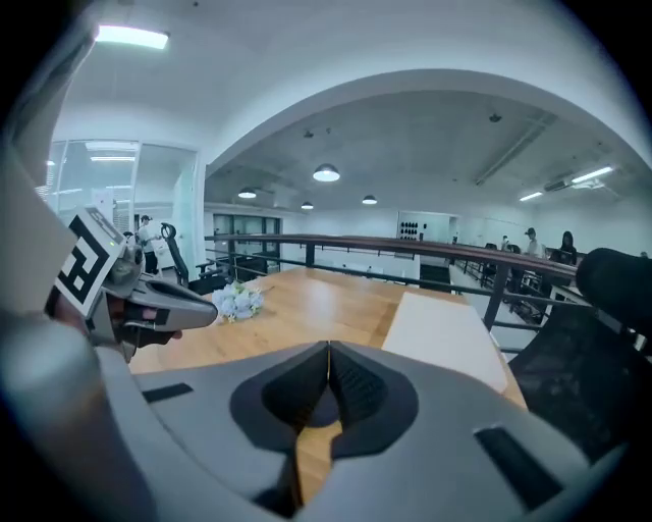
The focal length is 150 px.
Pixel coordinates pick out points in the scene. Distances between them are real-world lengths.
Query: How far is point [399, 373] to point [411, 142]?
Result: Looks like 4.102 metres.
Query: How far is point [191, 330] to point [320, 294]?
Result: Looks like 0.459 metres.
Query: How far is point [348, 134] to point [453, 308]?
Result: Looks like 3.554 metres.
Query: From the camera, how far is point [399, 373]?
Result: Somewhere near 0.059 metres.
